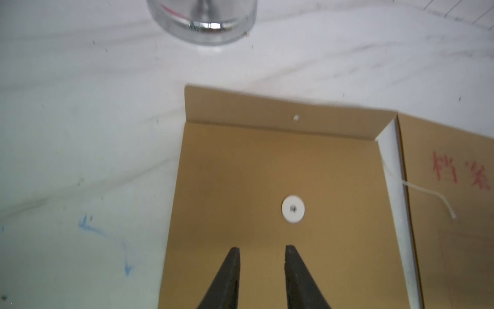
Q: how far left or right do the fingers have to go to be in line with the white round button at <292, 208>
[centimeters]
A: Right by 3.8 cm.
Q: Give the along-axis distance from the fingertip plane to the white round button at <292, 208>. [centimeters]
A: ~7.4 cm.
